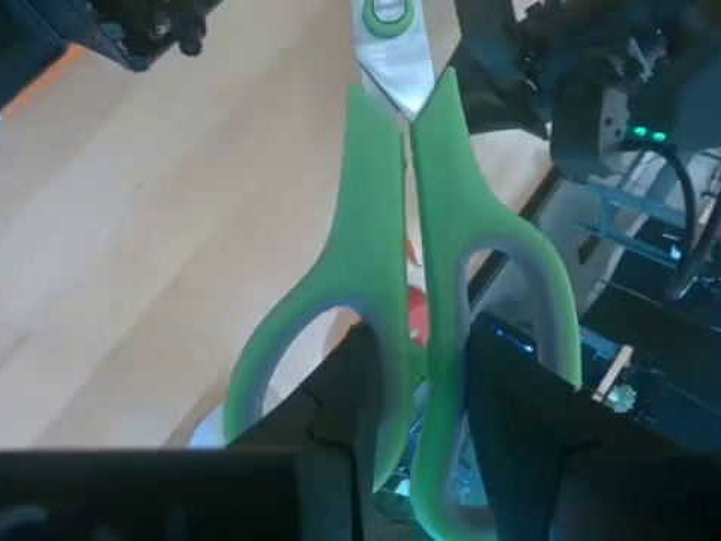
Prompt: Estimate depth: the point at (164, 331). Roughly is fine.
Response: About 0.31 m

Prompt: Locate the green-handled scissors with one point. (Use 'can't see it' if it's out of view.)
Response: (397, 286)

